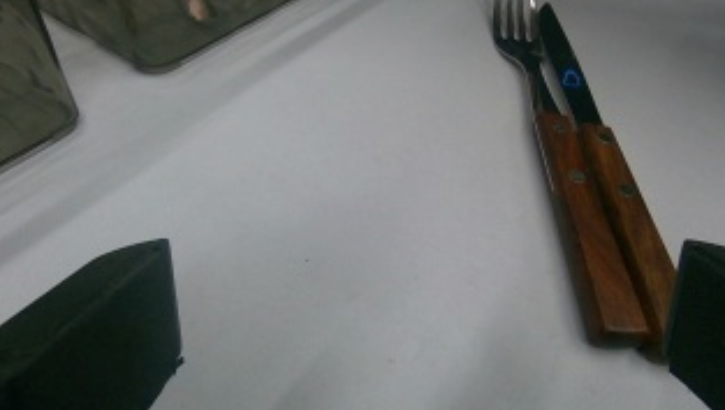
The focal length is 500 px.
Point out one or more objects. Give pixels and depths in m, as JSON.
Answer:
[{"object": "fork", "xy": [557, 142], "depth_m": 0.188}, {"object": "knife", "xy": [610, 163], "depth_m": 0.183}]

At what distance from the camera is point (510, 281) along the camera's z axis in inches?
6.16

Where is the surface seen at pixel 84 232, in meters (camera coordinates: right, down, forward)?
(-0.083, 0.008, 0.152)

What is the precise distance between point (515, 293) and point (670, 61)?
0.19 m

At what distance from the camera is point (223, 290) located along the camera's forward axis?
0.472ft

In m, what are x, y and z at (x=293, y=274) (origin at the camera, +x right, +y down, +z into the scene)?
(-0.021, 0.021, 0.150)

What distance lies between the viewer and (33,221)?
6.00 inches

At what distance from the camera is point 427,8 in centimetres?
26.6

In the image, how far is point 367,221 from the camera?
0.546ft

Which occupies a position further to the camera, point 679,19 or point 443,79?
point 679,19

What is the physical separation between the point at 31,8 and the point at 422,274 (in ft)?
0.45

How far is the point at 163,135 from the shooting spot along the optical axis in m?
0.18

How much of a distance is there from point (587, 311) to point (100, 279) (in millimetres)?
128

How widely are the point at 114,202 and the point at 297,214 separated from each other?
5.7cm

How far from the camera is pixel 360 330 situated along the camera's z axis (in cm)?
14.0

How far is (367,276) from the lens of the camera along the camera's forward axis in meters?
0.15

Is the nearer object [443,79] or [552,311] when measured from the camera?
[552,311]

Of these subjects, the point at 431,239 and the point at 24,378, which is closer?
the point at 24,378
